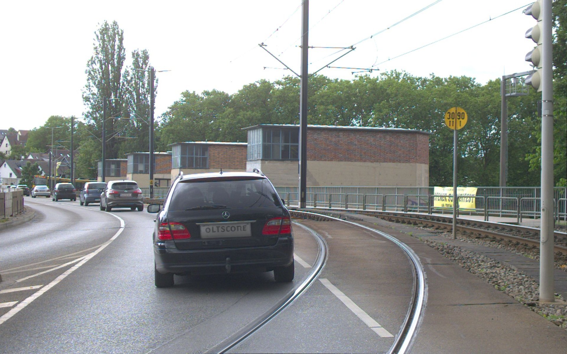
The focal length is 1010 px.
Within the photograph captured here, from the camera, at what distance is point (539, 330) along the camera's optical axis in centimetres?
945

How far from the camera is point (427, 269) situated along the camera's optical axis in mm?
15622

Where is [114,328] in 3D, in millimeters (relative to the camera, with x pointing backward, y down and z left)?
(-10186, 1555, 1681)

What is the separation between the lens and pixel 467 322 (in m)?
9.98

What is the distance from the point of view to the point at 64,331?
33.3 ft

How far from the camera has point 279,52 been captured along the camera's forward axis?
132 feet

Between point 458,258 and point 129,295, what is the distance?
700 centimetres

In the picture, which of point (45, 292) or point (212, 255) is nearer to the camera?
point (212, 255)

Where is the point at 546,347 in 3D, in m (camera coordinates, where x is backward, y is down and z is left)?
(-8.52, 1.46, -2.23)

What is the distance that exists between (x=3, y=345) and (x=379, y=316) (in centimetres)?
385

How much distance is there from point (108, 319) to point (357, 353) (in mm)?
3460

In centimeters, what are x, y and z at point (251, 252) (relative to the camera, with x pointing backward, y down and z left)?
(-1131, 88, 34)

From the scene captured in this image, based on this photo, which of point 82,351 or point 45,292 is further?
point 45,292

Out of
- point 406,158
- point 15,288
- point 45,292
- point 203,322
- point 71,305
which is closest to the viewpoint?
point 203,322

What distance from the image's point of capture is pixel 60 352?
350 inches

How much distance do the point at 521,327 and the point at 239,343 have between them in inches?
107

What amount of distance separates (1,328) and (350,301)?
3954 millimetres

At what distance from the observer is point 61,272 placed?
58.6ft

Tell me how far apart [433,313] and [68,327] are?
385 cm

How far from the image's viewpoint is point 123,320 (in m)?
10.9

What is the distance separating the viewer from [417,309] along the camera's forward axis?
11045 mm

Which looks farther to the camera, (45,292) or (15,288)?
(15,288)

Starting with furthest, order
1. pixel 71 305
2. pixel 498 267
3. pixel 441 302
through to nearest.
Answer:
pixel 498 267
pixel 71 305
pixel 441 302
